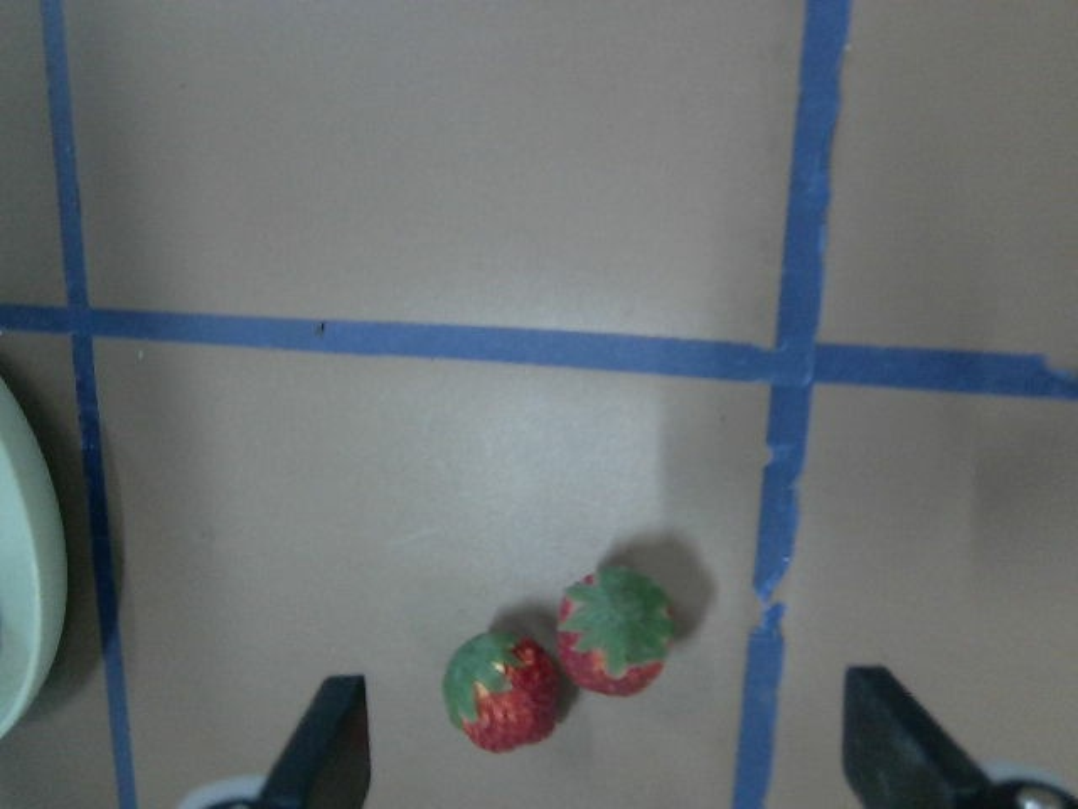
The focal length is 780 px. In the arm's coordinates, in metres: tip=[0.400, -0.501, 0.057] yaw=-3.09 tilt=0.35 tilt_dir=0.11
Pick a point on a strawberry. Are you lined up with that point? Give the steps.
Strawberry: pixel (499, 683)
Going straight down, the gripper lands at: (643, 618)
Gap right in the picture ≈ -0.039 m
Gap up in the picture ≈ -0.022 m
Picture right, in the arm's axes = (cos(yaw), sin(yaw)) = (cos(-3.09), sin(-3.09)) = (-0.999, -0.052)
Picture up, in the arm's axes = (-sin(yaw), cos(yaw)) = (0.052, -0.999)
Move = gap right × picture right + gap up × picture up = -0.039 × (-0.999, -0.052) + (-0.022) × (0.052, -0.999) = (0.038, 0.024) m
New position = tip + move = (0.400, -0.501) + (0.038, 0.024) = (0.438, -0.477) m
Distance to move = √(0.038² + 0.024²) = 0.045 m
Lined up (within 0.02 m)? 0.045 ≥ 0.02, so no
